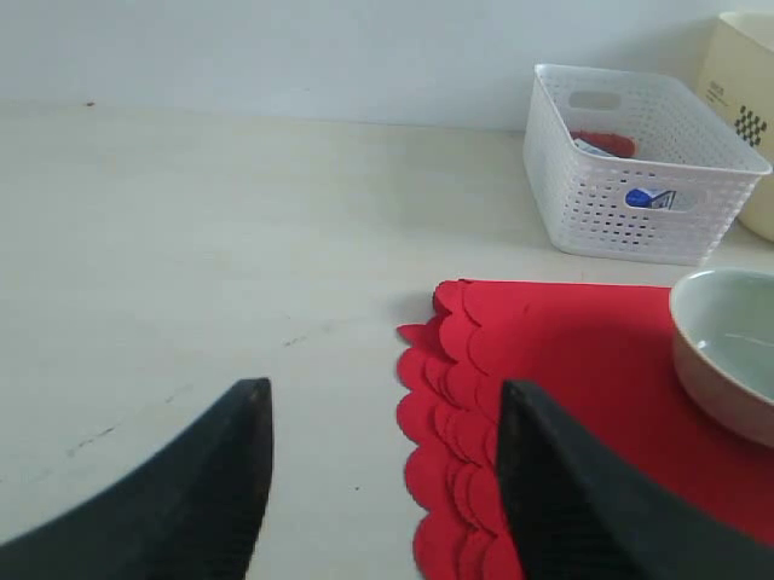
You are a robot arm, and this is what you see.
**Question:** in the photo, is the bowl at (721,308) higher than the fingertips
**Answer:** Yes.

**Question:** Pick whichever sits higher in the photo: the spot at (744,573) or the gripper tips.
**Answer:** In the photo, the gripper tips appear higher than the spot at (744,573).

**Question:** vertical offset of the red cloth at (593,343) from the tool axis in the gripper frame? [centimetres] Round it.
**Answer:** The gripper should go 11 cm down.

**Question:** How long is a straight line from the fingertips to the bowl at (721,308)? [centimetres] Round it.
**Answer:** Approximately 34 cm.

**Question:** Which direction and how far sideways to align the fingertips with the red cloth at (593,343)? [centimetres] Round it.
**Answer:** Roughly 13 cm to the right.

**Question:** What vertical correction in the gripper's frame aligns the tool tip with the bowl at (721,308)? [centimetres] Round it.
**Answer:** Move 9 cm down.

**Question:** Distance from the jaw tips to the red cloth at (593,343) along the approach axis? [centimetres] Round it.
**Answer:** Around 25 cm to go.

